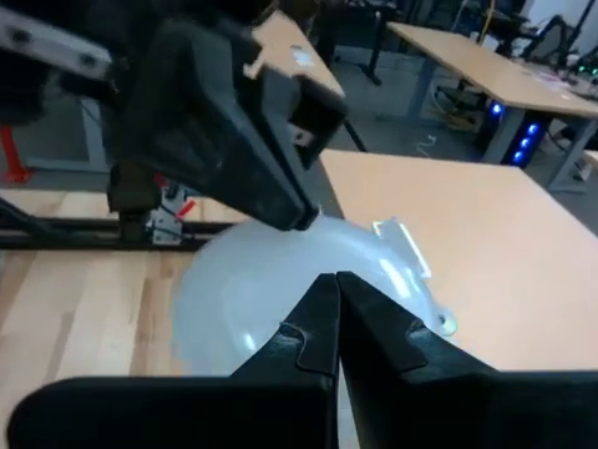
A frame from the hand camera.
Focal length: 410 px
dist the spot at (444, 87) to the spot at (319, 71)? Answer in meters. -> About 2.47 m.
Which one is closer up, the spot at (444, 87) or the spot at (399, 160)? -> The spot at (399, 160).
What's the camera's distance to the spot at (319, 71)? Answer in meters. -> About 2.00 m.
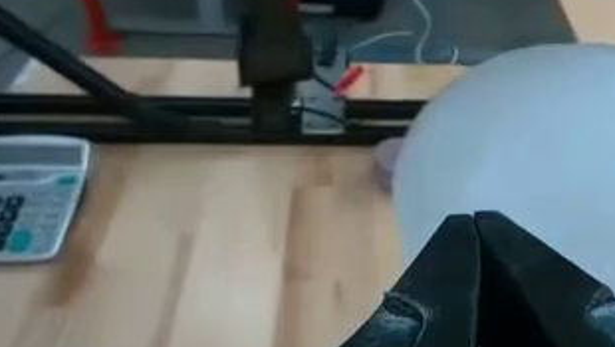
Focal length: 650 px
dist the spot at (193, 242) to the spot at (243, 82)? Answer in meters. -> About 0.19 m.
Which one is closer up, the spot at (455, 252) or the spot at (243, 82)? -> The spot at (455, 252).
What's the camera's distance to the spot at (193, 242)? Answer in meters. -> About 0.71 m.
